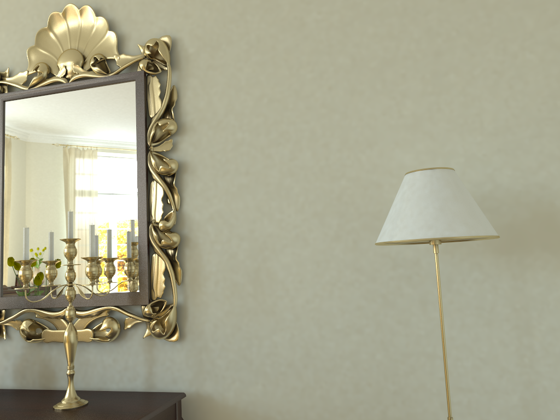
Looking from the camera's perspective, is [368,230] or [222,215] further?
[222,215]

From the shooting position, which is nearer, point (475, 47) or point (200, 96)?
point (475, 47)

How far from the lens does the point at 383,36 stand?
1.98 metres

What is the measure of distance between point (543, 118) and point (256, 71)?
1156mm

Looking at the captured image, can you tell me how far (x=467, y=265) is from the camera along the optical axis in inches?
71.5

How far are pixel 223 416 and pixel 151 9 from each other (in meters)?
1.85

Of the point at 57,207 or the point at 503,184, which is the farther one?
the point at 57,207

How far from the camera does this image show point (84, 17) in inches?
92.2

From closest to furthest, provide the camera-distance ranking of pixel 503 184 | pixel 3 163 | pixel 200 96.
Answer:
pixel 503 184 → pixel 200 96 → pixel 3 163

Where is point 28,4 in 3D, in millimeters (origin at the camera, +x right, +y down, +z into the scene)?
(-1278, -1044, 2466)

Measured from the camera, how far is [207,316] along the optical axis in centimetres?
206

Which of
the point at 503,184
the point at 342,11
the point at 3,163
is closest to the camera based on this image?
the point at 503,184

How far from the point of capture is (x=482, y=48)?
1877 millimetres

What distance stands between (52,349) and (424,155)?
1861 millimetres

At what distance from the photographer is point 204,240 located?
2.10 metres

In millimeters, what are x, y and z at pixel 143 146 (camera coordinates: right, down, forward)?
(-608, -283, 2154)

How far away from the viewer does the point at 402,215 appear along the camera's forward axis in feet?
4.85

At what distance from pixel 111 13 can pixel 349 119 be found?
128cm

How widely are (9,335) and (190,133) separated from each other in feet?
4.27

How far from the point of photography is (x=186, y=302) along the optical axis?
2094mm

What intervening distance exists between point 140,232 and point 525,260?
1.54 metres

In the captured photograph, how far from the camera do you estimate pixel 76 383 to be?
2193 millimetres

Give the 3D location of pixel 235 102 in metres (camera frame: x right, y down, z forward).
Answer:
(-0.19, -0.47, 2.12)
